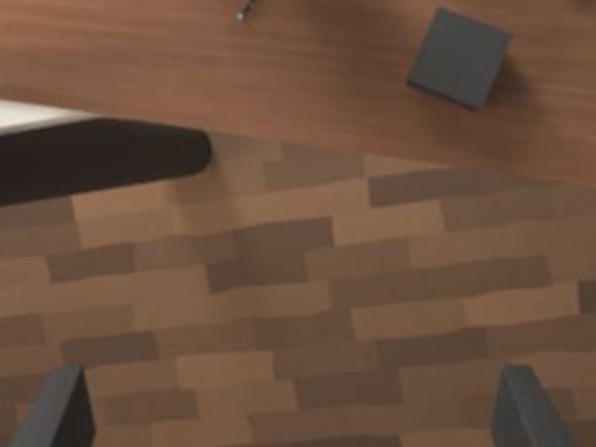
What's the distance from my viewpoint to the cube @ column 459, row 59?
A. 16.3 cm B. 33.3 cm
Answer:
B
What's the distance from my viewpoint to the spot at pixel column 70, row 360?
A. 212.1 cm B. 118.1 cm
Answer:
B
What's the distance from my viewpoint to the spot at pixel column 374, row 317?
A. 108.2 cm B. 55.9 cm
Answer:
A
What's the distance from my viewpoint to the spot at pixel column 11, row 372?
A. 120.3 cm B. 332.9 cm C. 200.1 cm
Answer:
A
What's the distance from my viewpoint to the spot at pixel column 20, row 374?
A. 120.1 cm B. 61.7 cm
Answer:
A
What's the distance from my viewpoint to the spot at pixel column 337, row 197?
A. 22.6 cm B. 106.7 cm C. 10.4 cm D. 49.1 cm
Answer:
B
